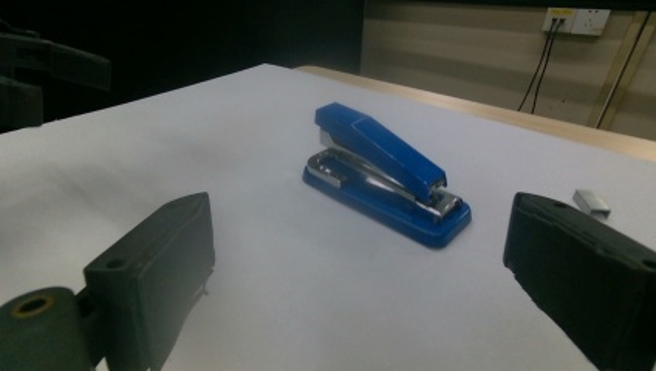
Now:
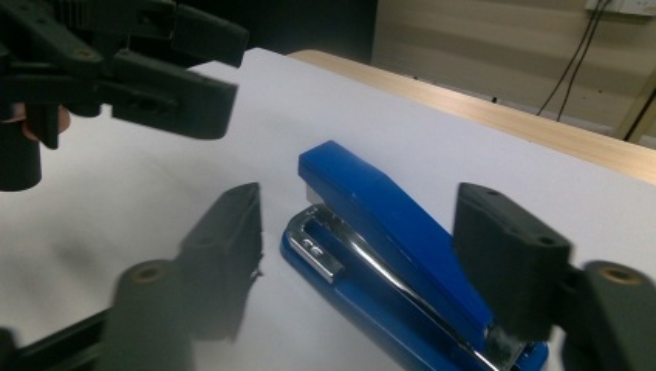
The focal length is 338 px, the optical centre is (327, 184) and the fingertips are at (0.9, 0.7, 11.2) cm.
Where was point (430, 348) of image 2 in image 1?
[402, 212]
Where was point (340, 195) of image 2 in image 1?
[343, 129]
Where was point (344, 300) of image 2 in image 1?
[348, 196]
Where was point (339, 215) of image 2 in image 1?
[343, 146]
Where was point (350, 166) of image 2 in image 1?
[349, 113]
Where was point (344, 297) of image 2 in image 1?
[348, 194]
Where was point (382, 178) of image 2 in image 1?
[369, 118]
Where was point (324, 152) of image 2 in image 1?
[331, 107]
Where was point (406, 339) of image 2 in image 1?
[387, 209]
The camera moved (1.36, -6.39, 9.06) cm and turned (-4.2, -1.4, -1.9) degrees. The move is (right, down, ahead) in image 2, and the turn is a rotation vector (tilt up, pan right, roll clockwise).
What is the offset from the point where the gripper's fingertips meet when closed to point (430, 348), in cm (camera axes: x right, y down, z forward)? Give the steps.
Same point in image 1: (402, 212)
Lens distortion: small
Without the rotation = (402, 212) rotated by (4.2, 1.4, 1.9) degrees = (410, 190)
Parallax in y = 190 − 348 = -158 px
Pixels from centre = 190 − 184 = 6 px
Depth = (focal length × move down − pixels from centre × move ahead) / parallax = (338 × (-6.39) − 6 × 9.06) / (-158) = (-2159.82 − 54.36) / (-158) = -2214.18 / (-158) = 14.0 cm
Right of the camera = (x − centre x) × depth / focal length = (430 − 327) × 14.0 / 338 = 4.3 cm
Down from the camera = (y − centre y) × depth / focal length = (348 − 184) × 14.0 / 338 = 6.8 cm
Offset = (right, down, depth) − fingertips = (4.3, 6.8, 14.0) − (0.9, 0.7, 11.2) = (3.4, 6.1, 2.8) cm
Between the fingers? no
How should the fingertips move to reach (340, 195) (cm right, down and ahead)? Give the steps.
Same point in image 1: (343, 129)
Lens distortion: small
Without the rotation = (343, 129) rotated by (4.2, 1.4, 1.9) degrees = (354, 104)
Parallax in y = 104 − 195 = -91 px
Pixels from centre = 104 − 184 = -80 px
Depth = (focal length × move down − pixels from centre × move ahead) / parallax = (338 × (-6.39) − (-80) × 9.06) / (-91) = (-2159.82 − (-724.8)) / (-91) = -1435.02 / (-91) = 15.8 cm
Right of the camera = (x − centre x) × depth / focal length = (340 − 327) × 15.8 / 338 = 0.6 cm
Down from the camera = (y − centre y) × depth / focal length = (195 − 184) × 15.8 / 338 = 0.5 cm
Offset = (right, down, depth) − fingertips = (0.6, 0.5, 15.8) − (0.9, 0.7, 11.2) = (-0.3, -0.2, 4.6) cm
Between the fingers? no
